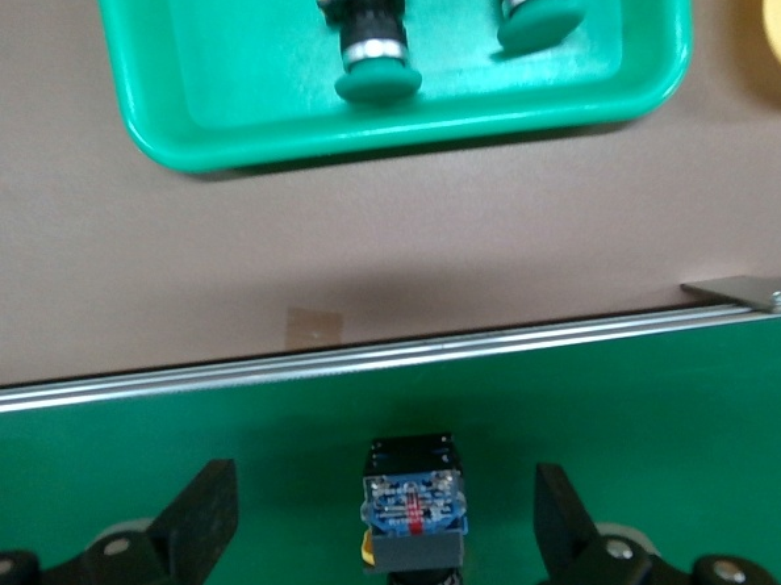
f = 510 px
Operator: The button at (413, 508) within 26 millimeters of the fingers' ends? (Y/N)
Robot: Y
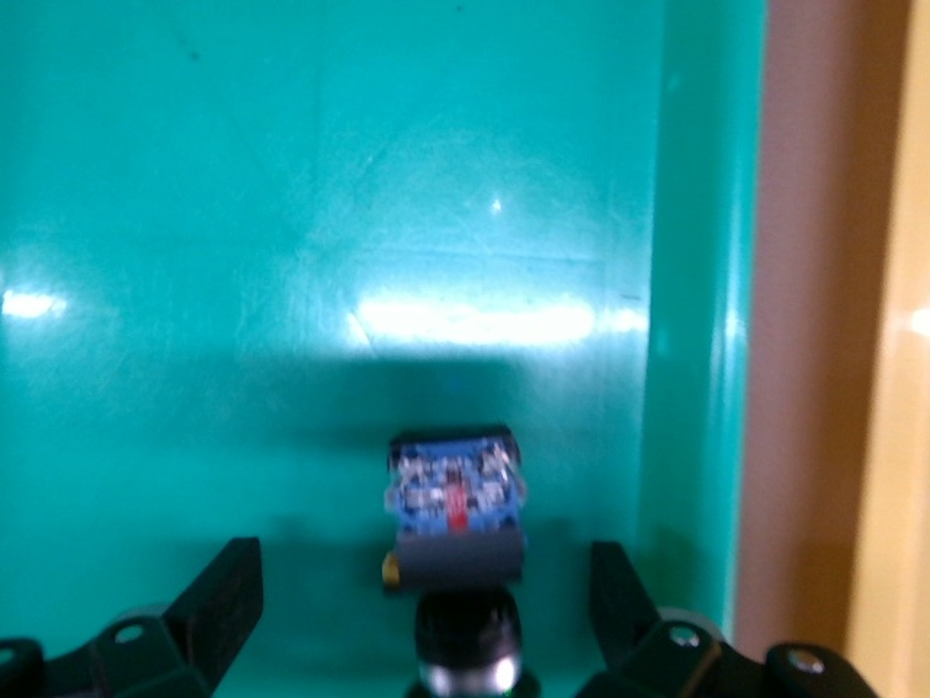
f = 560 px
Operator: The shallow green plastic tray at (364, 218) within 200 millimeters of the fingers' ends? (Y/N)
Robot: Y
